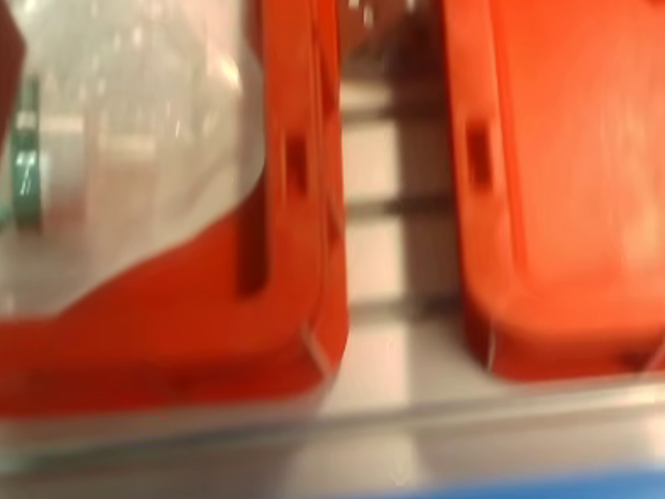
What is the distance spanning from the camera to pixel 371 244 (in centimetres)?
38.9

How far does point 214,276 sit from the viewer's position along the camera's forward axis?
15.37 inches

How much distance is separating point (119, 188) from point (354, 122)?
0.306 ft

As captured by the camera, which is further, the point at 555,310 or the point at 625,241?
the point at 625,241

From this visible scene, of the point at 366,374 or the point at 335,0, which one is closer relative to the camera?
the point at 366,374

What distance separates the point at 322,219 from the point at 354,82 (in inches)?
4.37

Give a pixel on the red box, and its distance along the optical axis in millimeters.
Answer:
(638,142), 384 millimeters

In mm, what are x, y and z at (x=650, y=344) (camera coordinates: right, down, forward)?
(94, 28, 303)

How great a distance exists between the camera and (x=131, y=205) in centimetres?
38.9

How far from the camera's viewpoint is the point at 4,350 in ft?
1.006

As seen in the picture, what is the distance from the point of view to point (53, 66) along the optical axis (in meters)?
0.385

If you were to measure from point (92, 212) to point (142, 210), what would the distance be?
0.069 feet

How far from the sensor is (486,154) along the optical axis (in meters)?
0.309

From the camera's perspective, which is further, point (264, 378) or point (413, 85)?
point (413, 85)

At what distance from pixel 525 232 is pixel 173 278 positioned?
133mm

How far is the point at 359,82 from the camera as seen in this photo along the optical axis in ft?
1.339

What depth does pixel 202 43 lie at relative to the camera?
0.398 meters

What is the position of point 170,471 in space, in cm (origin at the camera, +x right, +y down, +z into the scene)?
(-5.7, 7.8, 37.3)
